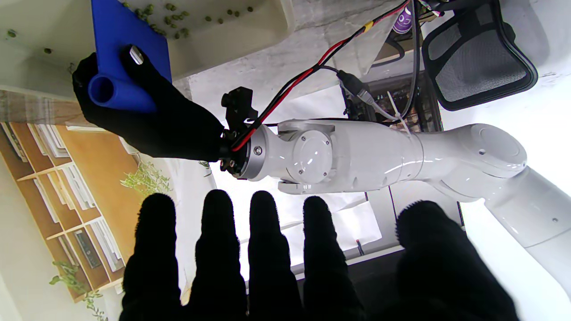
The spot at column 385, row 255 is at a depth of 3.13 m.
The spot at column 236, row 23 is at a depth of 0.30 m.
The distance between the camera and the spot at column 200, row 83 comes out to 0.50 m.
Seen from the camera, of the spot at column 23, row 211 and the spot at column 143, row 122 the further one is the spot at column 23, row 211.
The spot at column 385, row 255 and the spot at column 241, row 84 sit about 3.25 m from each other.
